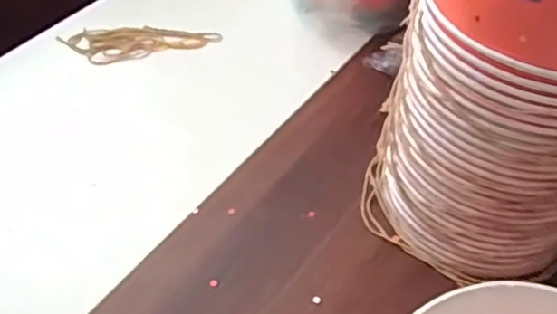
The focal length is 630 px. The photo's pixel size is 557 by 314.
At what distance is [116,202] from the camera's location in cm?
72.2

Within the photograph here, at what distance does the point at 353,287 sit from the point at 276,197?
10.7 cm

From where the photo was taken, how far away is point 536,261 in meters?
0.470

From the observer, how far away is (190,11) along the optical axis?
2.587 feet

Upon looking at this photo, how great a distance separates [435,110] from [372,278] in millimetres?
143

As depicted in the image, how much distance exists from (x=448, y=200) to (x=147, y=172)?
406mm

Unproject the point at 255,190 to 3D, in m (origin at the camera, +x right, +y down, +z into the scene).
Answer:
(-0.019, 0.029, 0.540)

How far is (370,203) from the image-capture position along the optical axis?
53.3 centimetres

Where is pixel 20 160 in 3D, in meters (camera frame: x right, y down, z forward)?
(-0.263, 0.004, 0.656)

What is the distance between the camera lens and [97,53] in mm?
683

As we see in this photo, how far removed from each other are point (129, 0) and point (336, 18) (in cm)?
25.5

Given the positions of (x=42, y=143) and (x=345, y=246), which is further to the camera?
(x=42, y=143)

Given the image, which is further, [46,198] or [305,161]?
[46,198]

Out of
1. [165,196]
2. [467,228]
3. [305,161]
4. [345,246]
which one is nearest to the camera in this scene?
[467,228]

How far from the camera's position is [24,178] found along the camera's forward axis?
66.1 cm

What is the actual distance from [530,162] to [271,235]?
210 mm

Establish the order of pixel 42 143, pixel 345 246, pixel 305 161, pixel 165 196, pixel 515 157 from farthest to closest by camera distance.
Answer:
1. pixel 165 196
2. pixel 42 143
3. pixel 305 161
4. pixel 345 246
5. pixel 515 157

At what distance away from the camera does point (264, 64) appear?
0.810 m

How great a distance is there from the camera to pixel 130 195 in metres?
0.735

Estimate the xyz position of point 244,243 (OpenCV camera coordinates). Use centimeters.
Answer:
(-2.7, 6.9, 50.0)

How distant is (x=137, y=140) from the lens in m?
0.730

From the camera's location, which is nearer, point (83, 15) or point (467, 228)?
point (467, 228)

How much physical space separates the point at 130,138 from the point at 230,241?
274 millimetres
